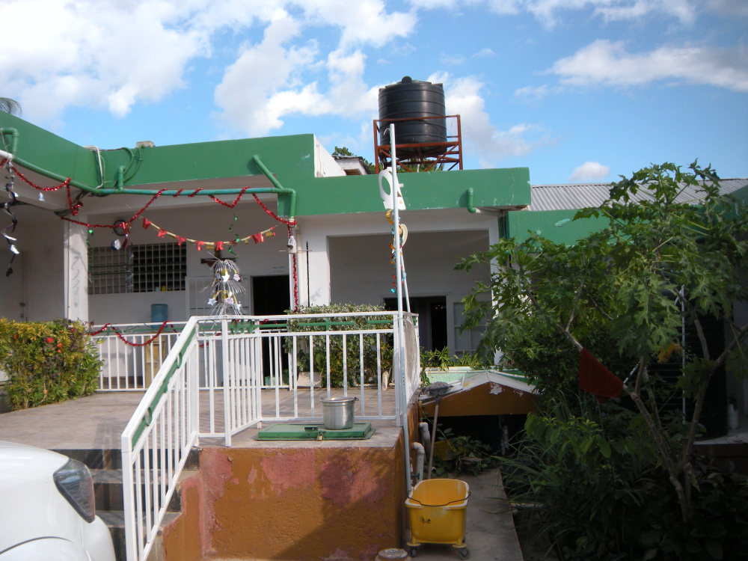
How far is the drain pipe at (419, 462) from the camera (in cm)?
516.4
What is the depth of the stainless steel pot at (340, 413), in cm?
472.3
